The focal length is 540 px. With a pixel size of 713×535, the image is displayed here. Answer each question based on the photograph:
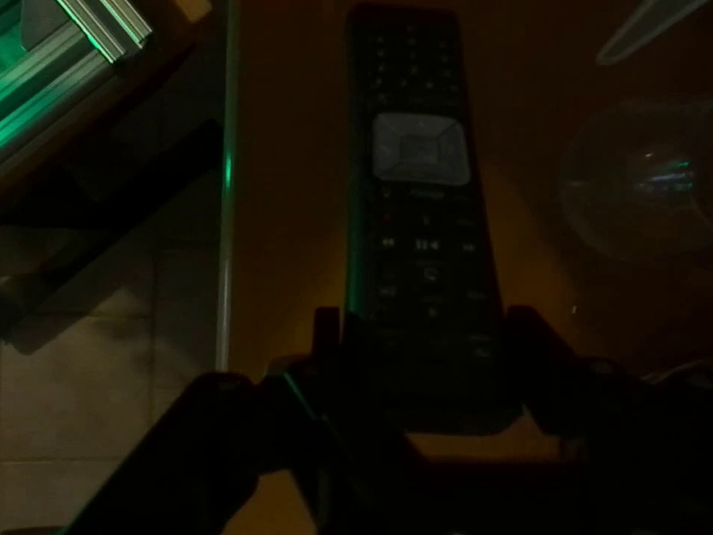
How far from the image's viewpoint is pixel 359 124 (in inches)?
7.59

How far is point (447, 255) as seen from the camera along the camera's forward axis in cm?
16.6

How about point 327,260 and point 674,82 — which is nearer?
point 327,260

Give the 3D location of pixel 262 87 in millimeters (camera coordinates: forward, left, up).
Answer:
(308, 54, 103)

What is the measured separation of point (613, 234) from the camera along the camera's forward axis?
1.077 ft

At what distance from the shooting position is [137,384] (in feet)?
3.844

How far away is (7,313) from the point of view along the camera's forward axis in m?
0.995

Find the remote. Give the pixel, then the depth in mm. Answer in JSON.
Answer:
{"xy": [416, 215], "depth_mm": 172}

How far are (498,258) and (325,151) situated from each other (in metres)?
0.126

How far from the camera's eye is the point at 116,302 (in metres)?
1.152

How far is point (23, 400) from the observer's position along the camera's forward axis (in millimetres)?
1129

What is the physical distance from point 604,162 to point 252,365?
237mm

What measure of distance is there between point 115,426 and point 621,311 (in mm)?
1114

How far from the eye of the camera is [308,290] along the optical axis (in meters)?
0.320

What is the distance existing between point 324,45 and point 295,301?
149mm

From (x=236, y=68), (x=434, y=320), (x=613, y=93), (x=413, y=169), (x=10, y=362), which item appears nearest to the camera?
(x=434, y=320)

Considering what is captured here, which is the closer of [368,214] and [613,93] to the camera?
[368,214]

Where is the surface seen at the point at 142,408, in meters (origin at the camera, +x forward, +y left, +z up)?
(1.176, 0.472, -0.311)
